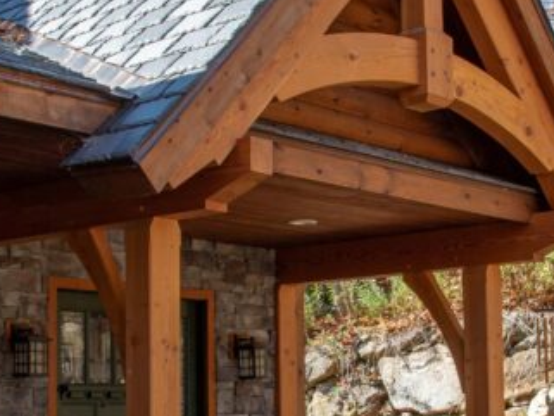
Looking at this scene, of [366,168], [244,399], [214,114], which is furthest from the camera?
[244,399]

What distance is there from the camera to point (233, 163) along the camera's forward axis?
604 centimetres

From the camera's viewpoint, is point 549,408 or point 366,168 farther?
point 549,408

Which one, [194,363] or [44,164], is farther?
[194,363]

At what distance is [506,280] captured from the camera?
49.9ft

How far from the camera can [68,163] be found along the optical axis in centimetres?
579

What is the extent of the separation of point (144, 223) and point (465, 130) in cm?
305

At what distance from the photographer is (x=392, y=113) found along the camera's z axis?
778cm

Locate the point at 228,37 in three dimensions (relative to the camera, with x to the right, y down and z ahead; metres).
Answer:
(-0.23, -0.79, 5.94)

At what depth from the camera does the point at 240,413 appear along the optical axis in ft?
32.4

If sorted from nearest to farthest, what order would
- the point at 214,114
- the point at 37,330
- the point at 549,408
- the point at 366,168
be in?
the point at 214,114
the point at 366,168
the point at 37,330
the point at 549,408

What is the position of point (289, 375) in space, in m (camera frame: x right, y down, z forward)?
(0.10, 1.35, 10.23)

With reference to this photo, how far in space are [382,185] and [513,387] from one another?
25.7 feet

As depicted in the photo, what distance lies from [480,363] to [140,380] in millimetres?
3326

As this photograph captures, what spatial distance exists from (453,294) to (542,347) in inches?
89.5

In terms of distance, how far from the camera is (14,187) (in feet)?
23.1

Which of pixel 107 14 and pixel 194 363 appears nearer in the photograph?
pixel 107 14

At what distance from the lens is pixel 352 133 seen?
24.3ft

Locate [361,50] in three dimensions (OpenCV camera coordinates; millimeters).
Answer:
(442, -821, 6701)

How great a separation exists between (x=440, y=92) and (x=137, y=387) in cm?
238

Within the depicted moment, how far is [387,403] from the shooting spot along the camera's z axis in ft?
49.4

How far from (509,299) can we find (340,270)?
594cm

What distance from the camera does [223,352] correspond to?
387 inches
